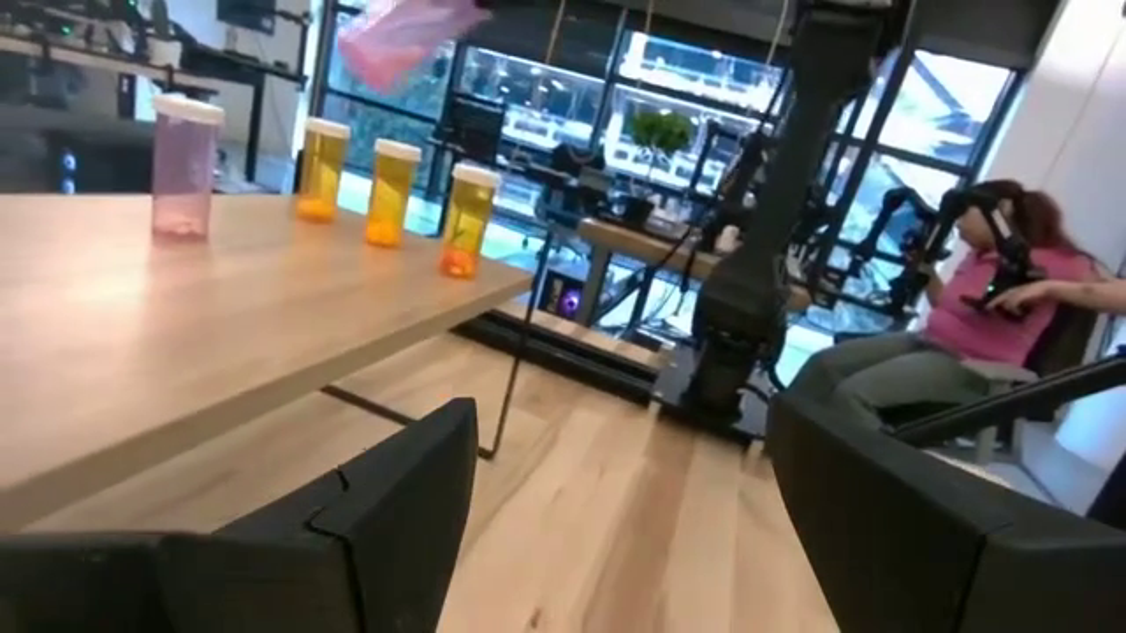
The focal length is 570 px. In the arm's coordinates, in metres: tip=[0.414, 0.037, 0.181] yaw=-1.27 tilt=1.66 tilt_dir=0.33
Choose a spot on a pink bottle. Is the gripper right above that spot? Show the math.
Pink bottle: at (189, 120)
Spot straight below the gripper: (556, 606)
Error right in the picture ≈ -0.190 m
Error up in the picture ≈ 0.157 m
Picture right, in the arm's axes = (cos(yaw), sin(yaw)) = (cos(-1.27), sin(-1.27)) = (0.296, -0.955)
Picture up, in the arm's axes = (-sin(yaw), cos(yaw)) = (0.955, 0.296)
Move = error right · picture right + error up · picture up = -0.190 · (0.296, -0.955) + 0.157 · (0.955, 0.296) = (0.094, 0.228) m
Target = tip + move = (0.414, 0.037) + (0.094, 0.228) = (0.508, 0.265) m
Distance to move = √(0.094² + 0.228²) = 0.247 m
Lined up (within 0.02 m)? 0.247 ≥ 0.02, so no
